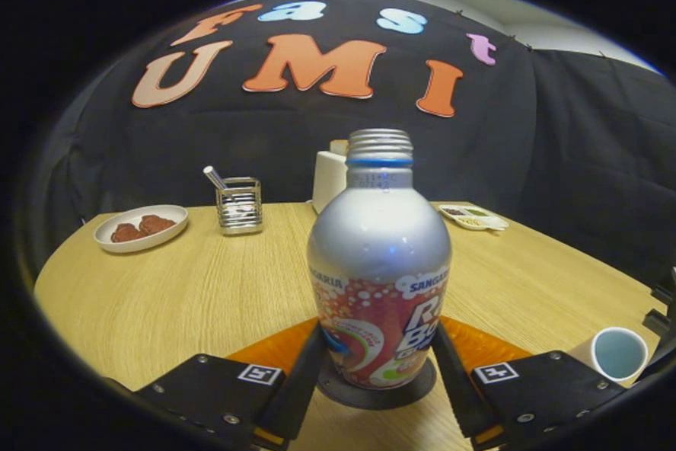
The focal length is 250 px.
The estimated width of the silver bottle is 2 inches.
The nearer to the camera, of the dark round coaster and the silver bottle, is the silver bottle.
